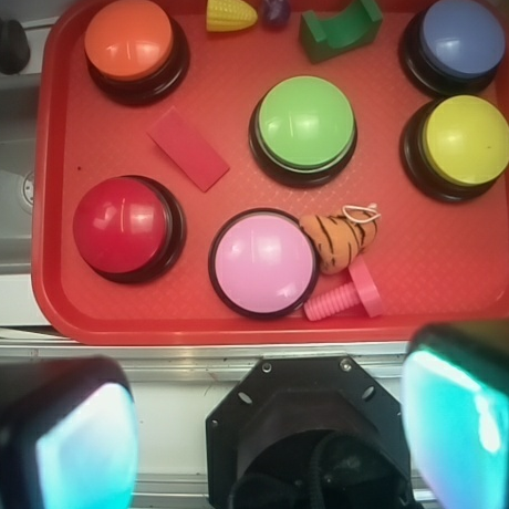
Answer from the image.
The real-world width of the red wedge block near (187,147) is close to 31 millimeters.
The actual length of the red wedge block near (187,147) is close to 64 millimeters.
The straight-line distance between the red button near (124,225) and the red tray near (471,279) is 273 millimeters.
